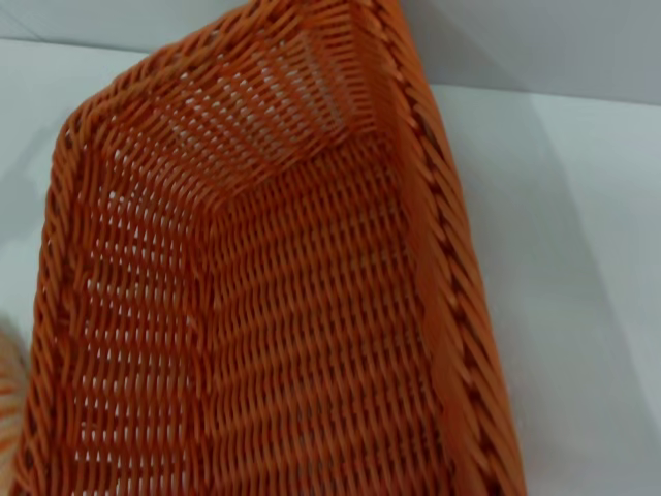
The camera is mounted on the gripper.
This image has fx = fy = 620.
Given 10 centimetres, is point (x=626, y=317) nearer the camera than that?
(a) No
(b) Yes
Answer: a
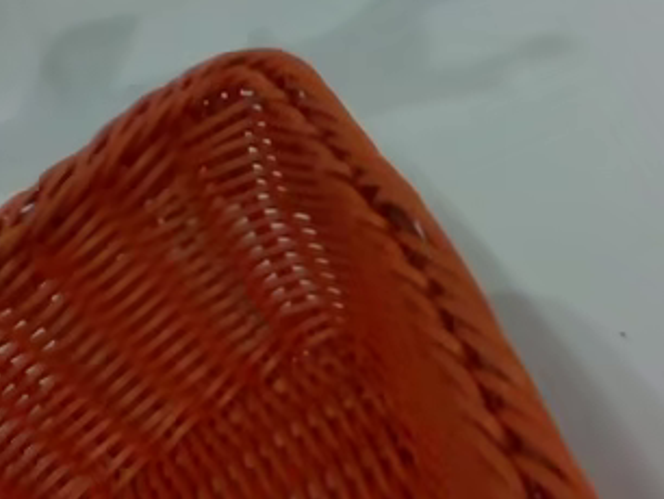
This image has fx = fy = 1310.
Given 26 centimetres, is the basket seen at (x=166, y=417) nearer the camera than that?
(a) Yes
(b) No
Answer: b
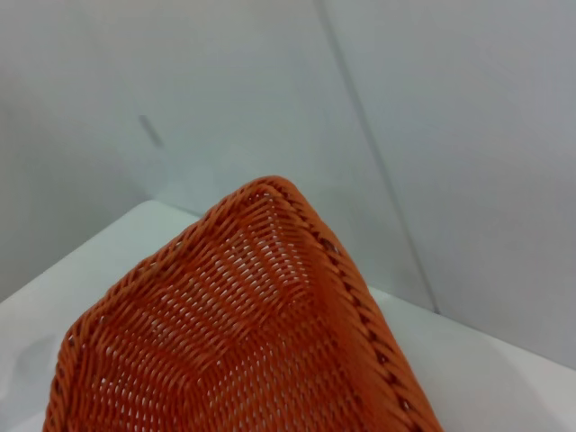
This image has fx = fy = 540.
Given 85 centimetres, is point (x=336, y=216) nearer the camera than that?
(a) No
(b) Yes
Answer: b
